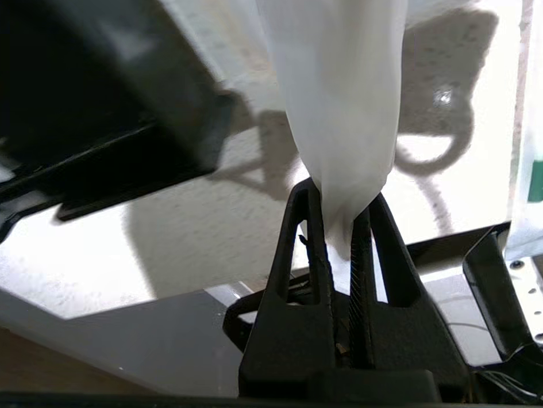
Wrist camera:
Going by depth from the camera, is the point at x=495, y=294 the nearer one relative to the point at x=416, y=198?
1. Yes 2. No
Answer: 2
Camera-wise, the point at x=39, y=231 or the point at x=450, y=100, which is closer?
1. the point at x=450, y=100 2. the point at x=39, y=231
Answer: 1
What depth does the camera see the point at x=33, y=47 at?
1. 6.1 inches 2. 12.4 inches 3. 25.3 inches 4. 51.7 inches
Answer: 1
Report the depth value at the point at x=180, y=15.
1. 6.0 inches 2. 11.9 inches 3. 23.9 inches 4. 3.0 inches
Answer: 1
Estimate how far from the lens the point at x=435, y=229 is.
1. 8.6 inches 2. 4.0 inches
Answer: 1
